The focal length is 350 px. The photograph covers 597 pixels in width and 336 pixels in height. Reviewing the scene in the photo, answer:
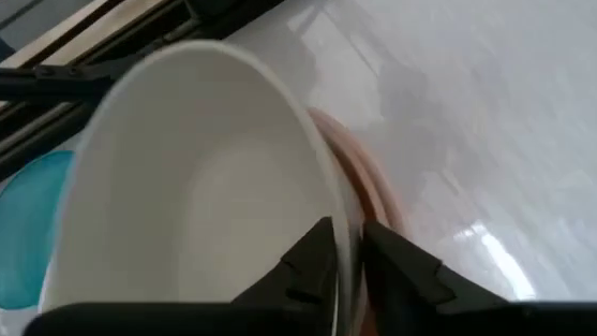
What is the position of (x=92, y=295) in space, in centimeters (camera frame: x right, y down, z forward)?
(-9.9, 6.2, 17.1)

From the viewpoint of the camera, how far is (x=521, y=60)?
0.250 m

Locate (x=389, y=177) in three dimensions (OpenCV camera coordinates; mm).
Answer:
(68, 7, 255)

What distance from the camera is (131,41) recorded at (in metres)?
0.380

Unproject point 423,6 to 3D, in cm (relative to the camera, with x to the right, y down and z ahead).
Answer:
(11.1, -14.2, 30.1)

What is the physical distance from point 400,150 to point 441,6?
0.456 ft

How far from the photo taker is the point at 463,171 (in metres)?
0.236

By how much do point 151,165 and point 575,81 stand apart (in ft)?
0.915

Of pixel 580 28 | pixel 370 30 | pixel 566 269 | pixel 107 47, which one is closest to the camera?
pixel 566 269

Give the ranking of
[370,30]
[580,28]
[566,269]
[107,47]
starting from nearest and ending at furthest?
[566,269]
[580,28]
[370,30]
[107,47]

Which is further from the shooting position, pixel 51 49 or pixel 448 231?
pixel 51 49

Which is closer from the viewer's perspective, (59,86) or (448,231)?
(448,231)

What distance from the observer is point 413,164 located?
25.2cm

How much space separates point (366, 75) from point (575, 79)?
151 millimetres

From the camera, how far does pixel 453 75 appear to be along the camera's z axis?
266 mm

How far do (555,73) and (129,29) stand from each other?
40.0 centimetres

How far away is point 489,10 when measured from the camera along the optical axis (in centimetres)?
27.6

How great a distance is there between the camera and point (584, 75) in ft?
0.753

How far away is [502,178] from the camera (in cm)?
22.5

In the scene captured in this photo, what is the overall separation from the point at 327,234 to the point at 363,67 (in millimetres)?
239

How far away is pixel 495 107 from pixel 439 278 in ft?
0.735

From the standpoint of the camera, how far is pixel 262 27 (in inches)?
14.18

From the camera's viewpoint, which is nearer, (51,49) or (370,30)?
(370,30)
